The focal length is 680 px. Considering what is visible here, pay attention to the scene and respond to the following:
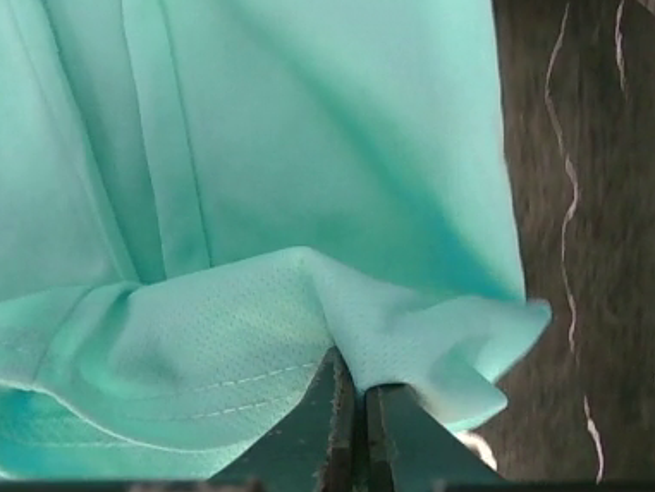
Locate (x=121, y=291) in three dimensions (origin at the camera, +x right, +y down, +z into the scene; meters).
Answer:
(-0.049, 0.011, 0.162)

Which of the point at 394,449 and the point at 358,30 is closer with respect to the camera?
the point at 394,449

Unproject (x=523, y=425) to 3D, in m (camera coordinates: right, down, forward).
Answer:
(0.074, 0.067, 0.246)

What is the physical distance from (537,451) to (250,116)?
0.162 m

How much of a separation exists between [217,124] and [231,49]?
0.022 m

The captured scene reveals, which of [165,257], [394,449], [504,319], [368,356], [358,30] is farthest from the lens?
[165,257]

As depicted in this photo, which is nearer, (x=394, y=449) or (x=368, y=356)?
(x=394, y=449)

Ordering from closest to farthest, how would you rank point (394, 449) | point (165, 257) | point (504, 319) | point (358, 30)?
1. point (394, 449)
2. point (504, 319)
3. point (358, 30)
4. point (165, 257)

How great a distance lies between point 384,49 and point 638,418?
0.541ft

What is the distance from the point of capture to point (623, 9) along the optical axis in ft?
0.658

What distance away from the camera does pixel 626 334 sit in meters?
0.233

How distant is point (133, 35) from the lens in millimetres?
202

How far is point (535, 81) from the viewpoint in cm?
20.8

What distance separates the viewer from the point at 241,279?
150mm

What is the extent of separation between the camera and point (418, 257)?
20.2 cm

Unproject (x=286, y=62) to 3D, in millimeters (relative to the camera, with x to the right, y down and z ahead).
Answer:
(-12, -53, 200)

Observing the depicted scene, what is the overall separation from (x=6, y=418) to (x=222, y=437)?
52mm

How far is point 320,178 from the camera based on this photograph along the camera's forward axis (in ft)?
0.671

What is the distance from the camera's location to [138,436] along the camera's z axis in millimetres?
158

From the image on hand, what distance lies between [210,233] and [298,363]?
0.075 metres

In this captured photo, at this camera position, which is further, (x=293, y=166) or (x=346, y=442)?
(x=293, y=166)

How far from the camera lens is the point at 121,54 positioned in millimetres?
205

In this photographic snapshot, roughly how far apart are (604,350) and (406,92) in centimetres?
12.0
